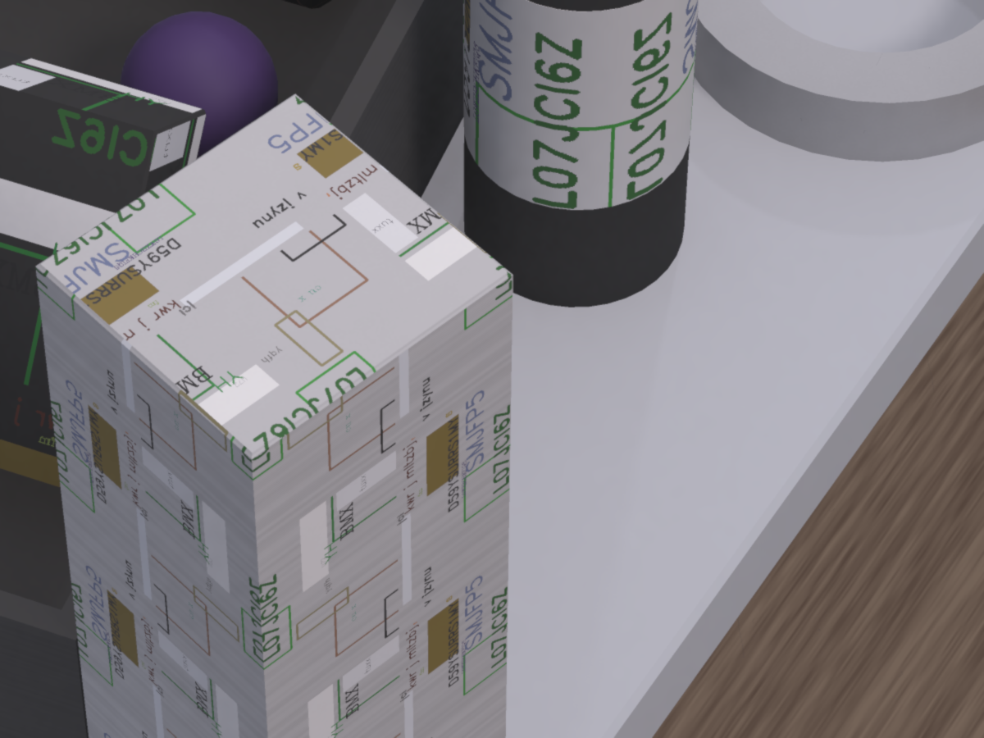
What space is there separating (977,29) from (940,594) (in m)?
0.798

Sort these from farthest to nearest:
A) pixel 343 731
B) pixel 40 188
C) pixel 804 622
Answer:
pixel 804 622, pixel 40 188, pixel 343 731

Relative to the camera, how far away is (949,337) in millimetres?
2095

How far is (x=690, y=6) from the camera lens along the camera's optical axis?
113.4cm

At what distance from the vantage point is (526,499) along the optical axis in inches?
45.66

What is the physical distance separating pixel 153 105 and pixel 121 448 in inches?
7.69

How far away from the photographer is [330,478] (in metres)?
0.931

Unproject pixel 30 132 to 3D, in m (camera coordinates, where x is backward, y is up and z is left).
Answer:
(-1.113, 0.059, 0.114)

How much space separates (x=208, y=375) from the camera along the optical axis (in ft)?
3.003

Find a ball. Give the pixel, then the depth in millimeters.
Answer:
(206, 71), 1195 millimeters

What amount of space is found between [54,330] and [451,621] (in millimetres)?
123

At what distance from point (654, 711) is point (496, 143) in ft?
0.501

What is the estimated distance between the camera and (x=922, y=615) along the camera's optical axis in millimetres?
1995

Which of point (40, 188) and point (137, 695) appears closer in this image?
point (137, 695)

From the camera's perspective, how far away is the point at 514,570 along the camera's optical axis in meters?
1.146

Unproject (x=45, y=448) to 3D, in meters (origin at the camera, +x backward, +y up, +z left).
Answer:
(-1.129, -0.020, 0.112)

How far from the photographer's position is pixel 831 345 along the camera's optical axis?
1193mm

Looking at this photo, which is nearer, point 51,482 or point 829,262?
point 51,482
